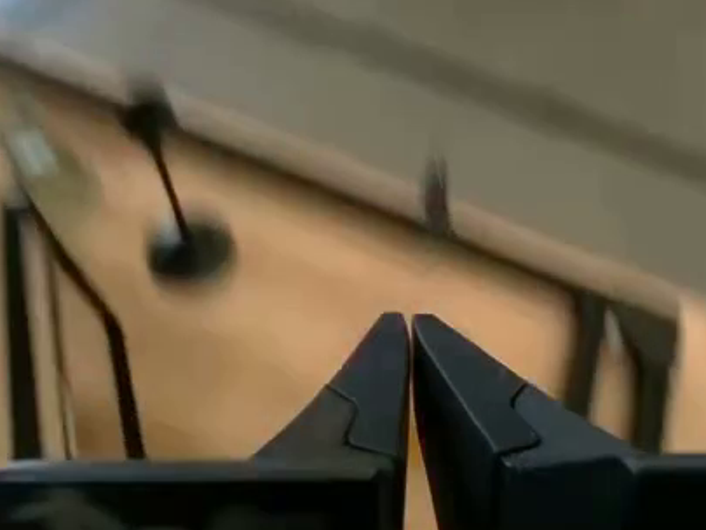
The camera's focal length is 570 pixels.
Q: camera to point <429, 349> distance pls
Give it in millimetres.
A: Depth: 90 millimetres.
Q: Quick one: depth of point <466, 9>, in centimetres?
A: Looks like 192.2 centimetres.
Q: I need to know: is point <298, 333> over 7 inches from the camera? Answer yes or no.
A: Yes.
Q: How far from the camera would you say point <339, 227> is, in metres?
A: Around 0.475 metres.
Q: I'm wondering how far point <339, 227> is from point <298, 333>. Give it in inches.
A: Around 3.9 inches, point to point.
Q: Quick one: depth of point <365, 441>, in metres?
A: I'd say 0.062 metres.
